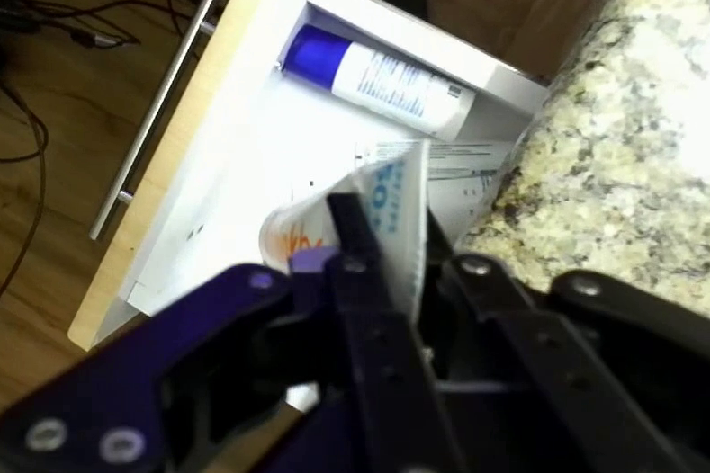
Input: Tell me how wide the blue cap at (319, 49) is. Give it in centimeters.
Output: Best guess: 3.4cm.
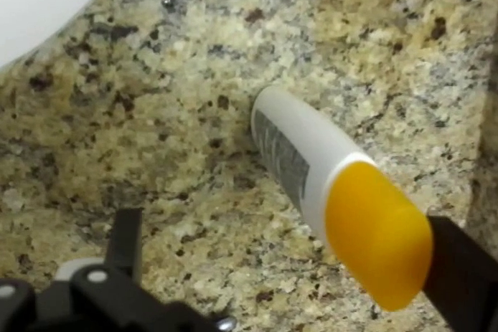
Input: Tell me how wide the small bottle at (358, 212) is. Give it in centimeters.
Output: Best guess: 3.0cm.
